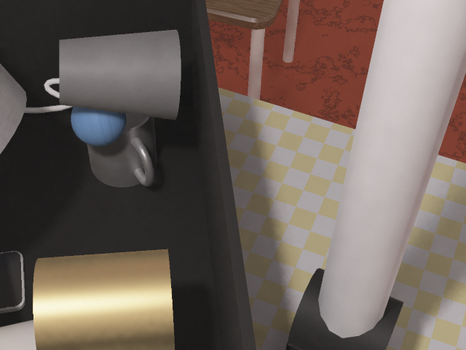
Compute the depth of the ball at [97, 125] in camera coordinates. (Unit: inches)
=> The ball at [97, 125] sits about 33.0 inches away.
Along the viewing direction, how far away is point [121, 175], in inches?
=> I'd say 37.2 inches.
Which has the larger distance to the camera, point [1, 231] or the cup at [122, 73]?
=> Point [1, 231] is further away.
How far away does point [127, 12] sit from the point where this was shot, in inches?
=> Estimated at 36.2 inches.
